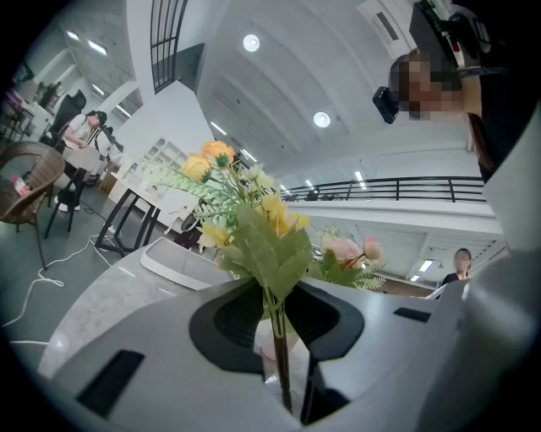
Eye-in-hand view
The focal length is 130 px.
- estimated depth of the surface at (305, 142): 4.60 m
- camera-nearest of the surface at (295, 145) and the surface at (347, 133): the surface at (347, 133)
- estimated 3D distance, the surface at (347, 133) to the surface at (292, 139): 2.18 m
- camera range to the surface at (292, 139): 4.79 m
